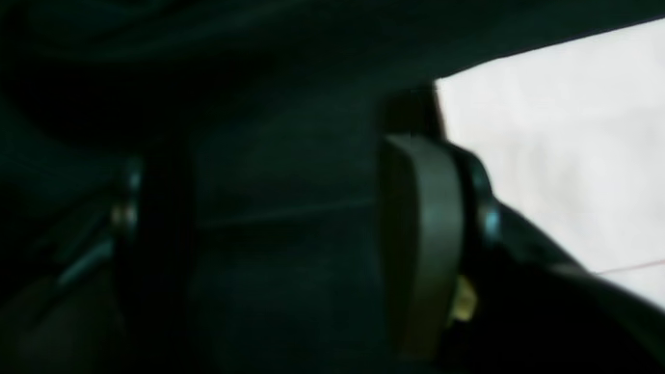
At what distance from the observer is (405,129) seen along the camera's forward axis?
0.659ft

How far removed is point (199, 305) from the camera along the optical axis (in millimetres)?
232

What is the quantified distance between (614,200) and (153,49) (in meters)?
0.187

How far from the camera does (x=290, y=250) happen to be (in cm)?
21.7

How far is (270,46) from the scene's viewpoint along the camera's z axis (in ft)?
0.697

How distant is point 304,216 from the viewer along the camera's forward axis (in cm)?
21.5

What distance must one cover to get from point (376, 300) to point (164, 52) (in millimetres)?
137

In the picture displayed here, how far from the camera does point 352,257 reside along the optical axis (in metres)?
0.210

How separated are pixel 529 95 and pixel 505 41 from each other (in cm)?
2.2

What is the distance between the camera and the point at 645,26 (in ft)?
0.574

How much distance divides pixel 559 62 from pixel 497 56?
0.066ft

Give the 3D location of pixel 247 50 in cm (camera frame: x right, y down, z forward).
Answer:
(-3.6, -5.6, 21.5)

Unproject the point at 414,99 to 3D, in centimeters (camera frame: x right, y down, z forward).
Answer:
(3.0, -3.3, 20.0)

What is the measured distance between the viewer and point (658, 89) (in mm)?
175

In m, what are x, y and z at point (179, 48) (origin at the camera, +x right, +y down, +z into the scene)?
(-0.066, -0.059, 0.221)

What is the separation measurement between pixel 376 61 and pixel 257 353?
0.132 m

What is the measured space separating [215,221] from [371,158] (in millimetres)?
74

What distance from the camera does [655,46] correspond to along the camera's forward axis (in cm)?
17.4
